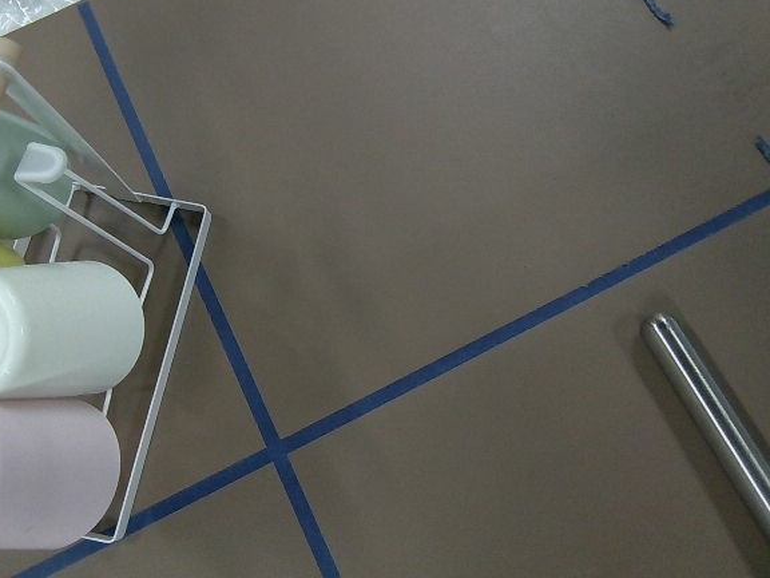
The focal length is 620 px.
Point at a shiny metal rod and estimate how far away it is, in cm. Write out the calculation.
Pixel: (726, 434)
Edge pixels: (703, 431), (736, 411)
Size in pixels = sqrt((736 - 703)^2 + (431 - 411)^2) = 39 px
Actual size: about 2.3 cm
Depth = focal length * actual size / size in pixels = 620 * 2.3 / 39 = 36.6 cm
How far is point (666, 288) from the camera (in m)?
0.414
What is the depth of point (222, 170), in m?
0.460
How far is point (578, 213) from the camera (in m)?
0.433
